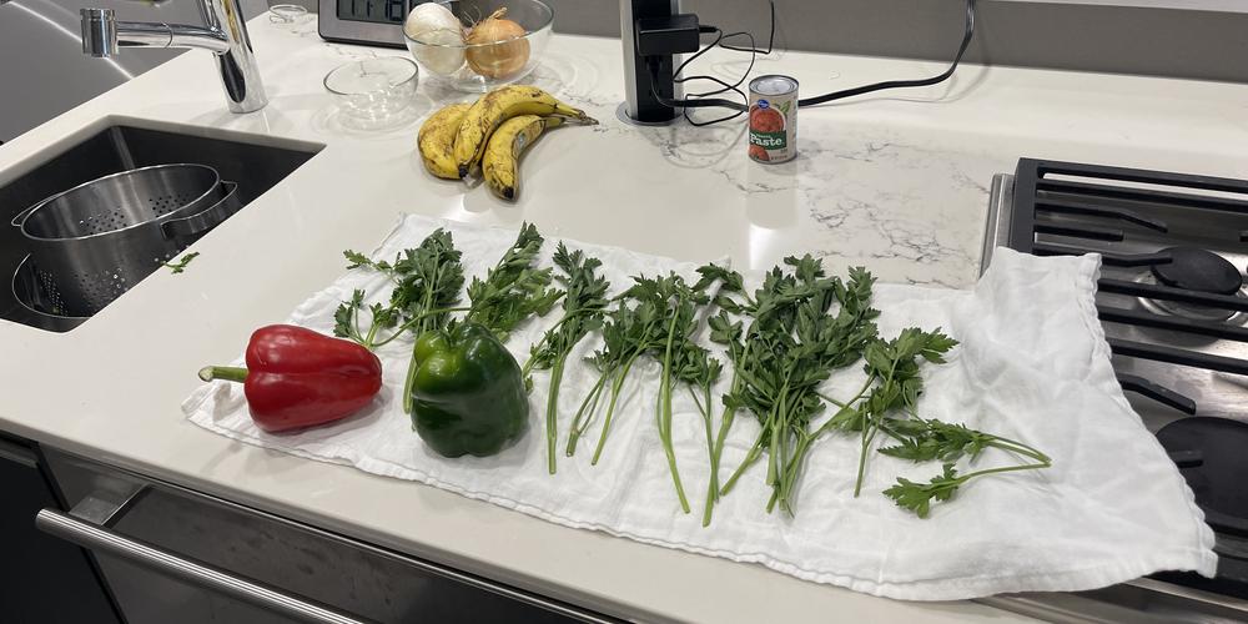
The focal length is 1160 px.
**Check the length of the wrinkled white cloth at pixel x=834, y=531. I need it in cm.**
Maybe 68.5 cm.

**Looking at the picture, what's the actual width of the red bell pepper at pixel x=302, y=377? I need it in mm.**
It's about 74 mm across.

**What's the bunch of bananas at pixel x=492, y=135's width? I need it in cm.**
Probably around 10.7 cm.

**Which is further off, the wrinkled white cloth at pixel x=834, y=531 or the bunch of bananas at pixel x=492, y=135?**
I'd go with the bunch of bananas.

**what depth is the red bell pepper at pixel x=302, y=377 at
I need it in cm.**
Around 86.1 cm.

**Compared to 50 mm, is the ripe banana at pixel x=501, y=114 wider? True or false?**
false

